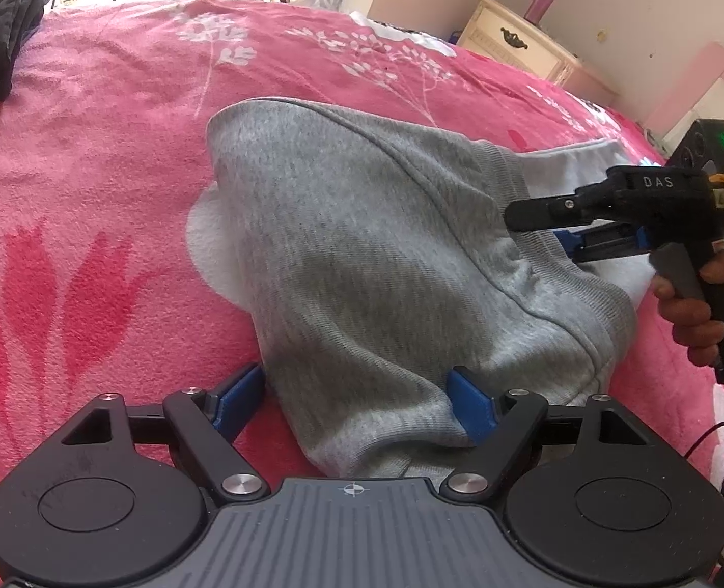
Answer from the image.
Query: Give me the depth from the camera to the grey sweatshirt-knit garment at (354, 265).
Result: roughly 0.150 meters
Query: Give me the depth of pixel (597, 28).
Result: roughly 1.083 meters
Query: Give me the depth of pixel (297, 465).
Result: roughly 0.137 meters
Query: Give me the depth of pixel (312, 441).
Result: roughly 0.136 meters
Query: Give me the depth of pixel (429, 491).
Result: roughly 0.063 meters
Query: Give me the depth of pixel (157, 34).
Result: roughly 0.265 meters
